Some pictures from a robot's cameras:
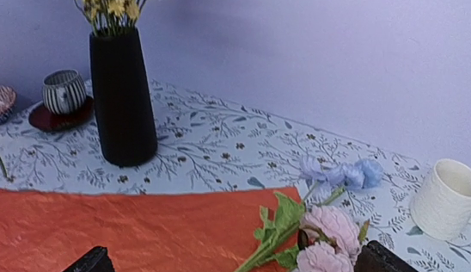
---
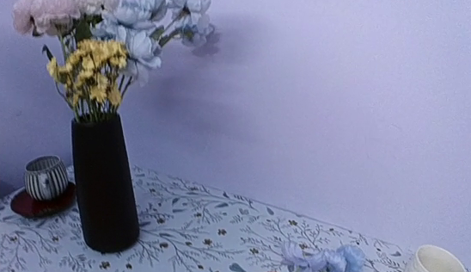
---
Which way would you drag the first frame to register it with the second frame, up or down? down
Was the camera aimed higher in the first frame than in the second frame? no
